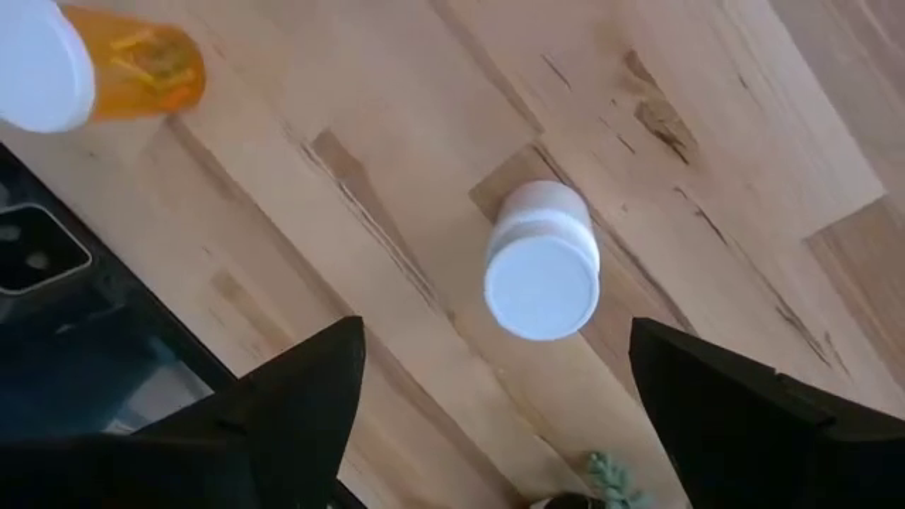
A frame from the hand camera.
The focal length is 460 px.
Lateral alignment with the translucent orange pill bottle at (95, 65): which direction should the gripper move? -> left
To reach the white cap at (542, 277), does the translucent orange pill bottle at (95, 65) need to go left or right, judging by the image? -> right
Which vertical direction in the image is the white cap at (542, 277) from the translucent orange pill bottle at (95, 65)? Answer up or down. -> down
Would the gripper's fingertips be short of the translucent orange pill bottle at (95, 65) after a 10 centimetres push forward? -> Nope.
